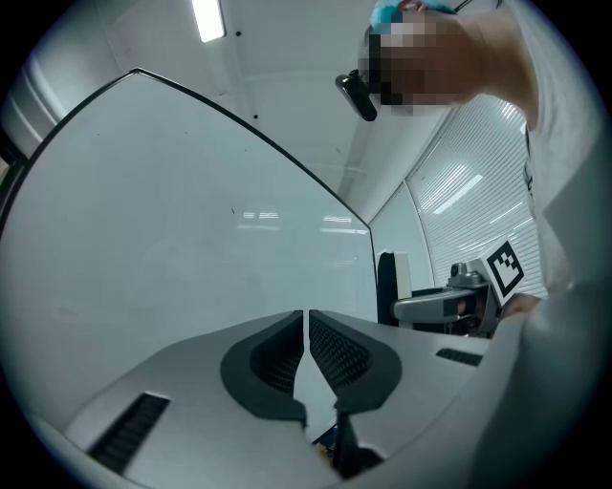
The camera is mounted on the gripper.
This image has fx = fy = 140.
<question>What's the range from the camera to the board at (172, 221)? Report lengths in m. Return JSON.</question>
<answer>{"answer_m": 0.172}</answer>
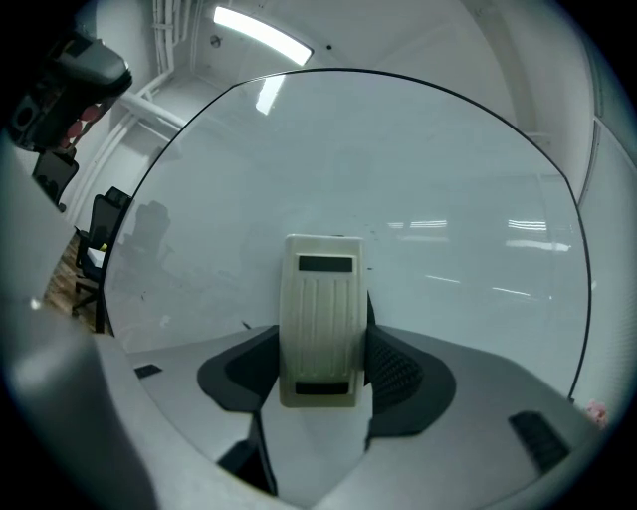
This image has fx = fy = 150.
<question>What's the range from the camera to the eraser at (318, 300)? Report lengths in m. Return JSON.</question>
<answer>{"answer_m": 0.090}</answer>
